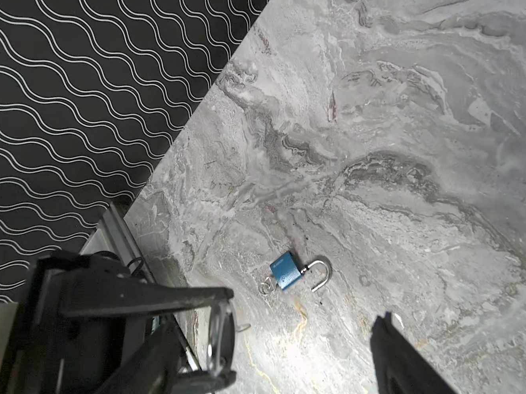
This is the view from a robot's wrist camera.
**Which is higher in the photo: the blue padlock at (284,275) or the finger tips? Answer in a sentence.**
In the photo, the blue padlock at (284,275) appears higher than the finger tips.

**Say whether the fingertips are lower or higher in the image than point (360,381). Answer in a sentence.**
In the image, the fingertips appear higher than point (360,381).

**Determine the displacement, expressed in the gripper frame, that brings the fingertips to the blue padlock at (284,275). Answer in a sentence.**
Using the gripper's own axes, the move from the fingertips to the blue padlock at (284,275) is 0.7 inches to the right, 7.0 inches down and 8.1 inches forward.

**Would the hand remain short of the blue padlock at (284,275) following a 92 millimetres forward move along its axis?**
yes

